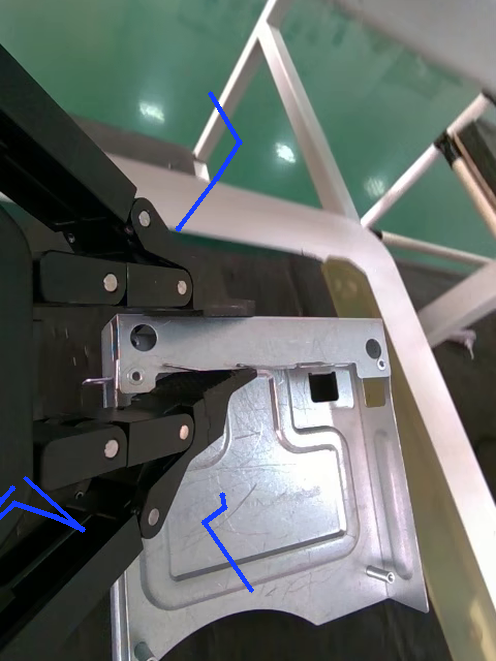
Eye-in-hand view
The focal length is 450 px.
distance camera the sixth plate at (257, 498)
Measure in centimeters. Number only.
19.1
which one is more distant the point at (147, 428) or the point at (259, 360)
point at (259, 360)
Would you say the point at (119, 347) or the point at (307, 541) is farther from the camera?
point at (307, 541)
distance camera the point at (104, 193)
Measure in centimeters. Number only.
9.4
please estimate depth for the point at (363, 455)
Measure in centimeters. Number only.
22.2
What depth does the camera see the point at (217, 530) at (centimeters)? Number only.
17.9
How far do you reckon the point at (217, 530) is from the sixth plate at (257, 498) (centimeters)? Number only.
2.2
